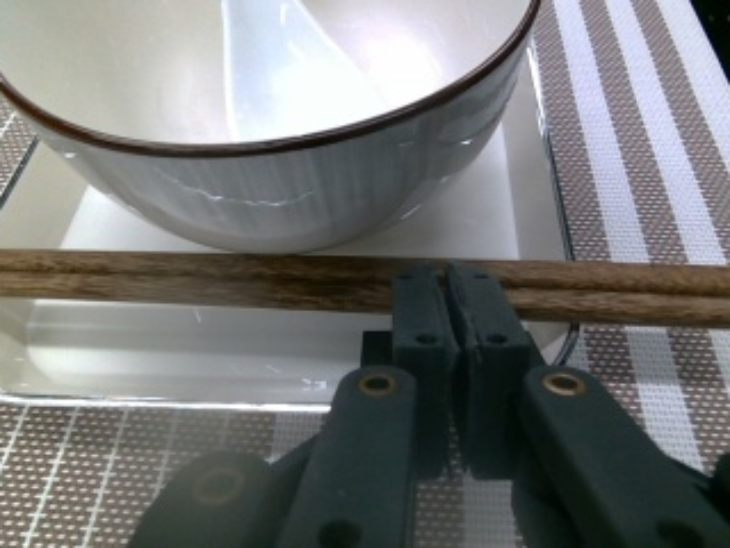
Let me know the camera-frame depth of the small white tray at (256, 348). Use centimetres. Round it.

13 cm.

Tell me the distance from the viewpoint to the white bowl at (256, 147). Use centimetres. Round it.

8 cm.

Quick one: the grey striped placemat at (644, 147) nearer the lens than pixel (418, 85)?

Nope.

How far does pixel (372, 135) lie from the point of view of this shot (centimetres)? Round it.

8 cm.

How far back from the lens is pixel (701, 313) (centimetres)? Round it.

9 cm.

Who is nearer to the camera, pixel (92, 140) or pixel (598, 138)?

Pixel (92, 140).

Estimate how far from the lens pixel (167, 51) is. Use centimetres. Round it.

14 cm.

